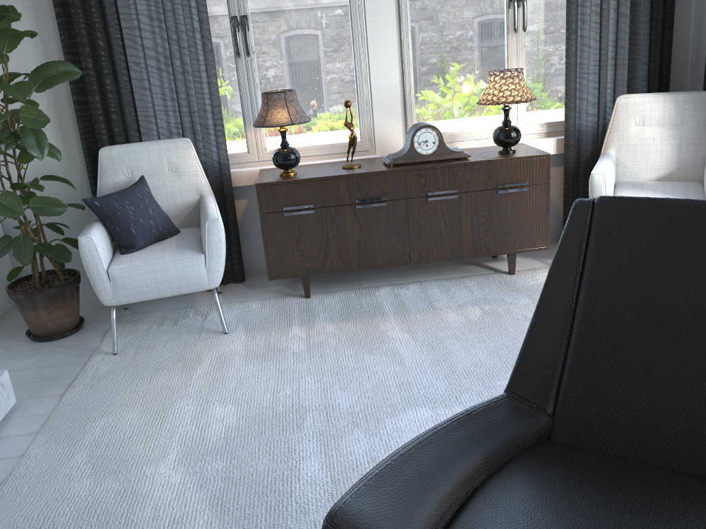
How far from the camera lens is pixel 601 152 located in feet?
10.6

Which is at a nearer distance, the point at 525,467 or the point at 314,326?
the point at 525,467

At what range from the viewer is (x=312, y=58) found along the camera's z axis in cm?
317

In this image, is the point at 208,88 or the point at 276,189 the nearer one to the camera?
the point at 276,189

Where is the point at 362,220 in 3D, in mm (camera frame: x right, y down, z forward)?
(44, -95, 2908)

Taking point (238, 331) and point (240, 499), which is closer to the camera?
point (240, 499)

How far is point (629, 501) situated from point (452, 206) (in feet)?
6.43

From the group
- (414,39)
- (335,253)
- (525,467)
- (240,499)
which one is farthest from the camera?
(414,39)

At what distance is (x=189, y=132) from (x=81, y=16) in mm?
710

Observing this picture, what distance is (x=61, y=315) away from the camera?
9.19 feet

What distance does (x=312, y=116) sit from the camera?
325 cm

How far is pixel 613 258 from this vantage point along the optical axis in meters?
1.23

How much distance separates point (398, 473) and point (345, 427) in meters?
0.90

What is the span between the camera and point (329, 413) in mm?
2029

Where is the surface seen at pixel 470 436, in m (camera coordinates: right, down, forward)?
(0.23, 0.38, 1.19)

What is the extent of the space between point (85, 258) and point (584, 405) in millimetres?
2011

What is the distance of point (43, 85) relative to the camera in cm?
252

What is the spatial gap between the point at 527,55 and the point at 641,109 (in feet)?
2.12

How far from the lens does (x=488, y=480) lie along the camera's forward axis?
115 cm

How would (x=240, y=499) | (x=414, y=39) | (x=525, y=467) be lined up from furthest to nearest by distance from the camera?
(x=414, y=39)
(x=240, y=499)
(x=525, y=467)

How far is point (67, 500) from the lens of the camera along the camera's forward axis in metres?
1.73

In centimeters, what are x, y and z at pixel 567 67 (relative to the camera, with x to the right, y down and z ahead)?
(110, -89, 314)

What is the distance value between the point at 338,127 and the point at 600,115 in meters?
1.38
